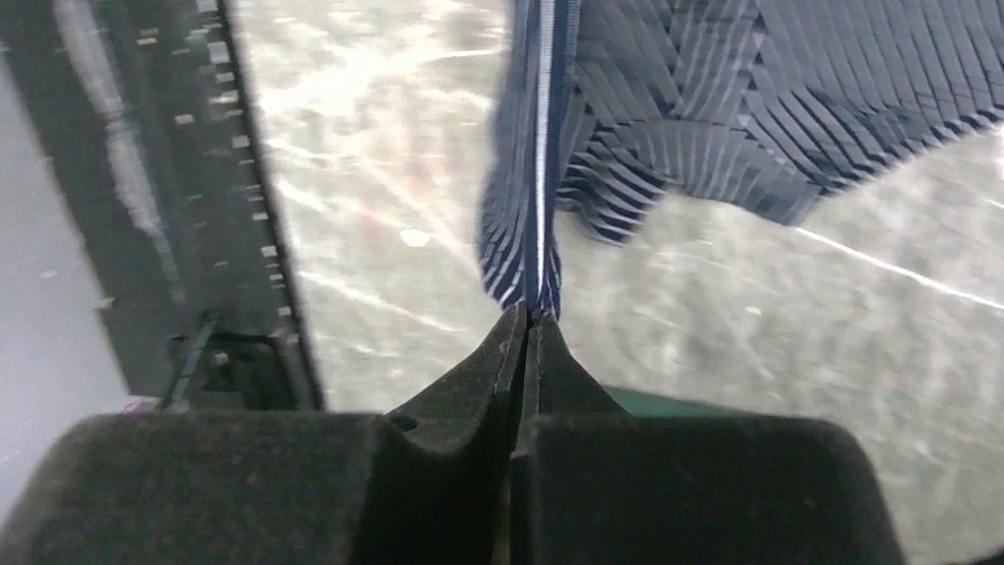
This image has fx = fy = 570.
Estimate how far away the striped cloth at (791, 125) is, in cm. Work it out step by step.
Physical size ~ 22.2 cm
Edge pixels: (496, 125), (995, 125)
Size in pixels = 995 - 496 = 499 px
Depth = focal length * physical size / size in pixels = 570 * 22.2 / 499 = 25.4 cm
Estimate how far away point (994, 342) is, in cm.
28.9
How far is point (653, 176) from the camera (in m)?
0.272
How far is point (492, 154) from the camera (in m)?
0.277
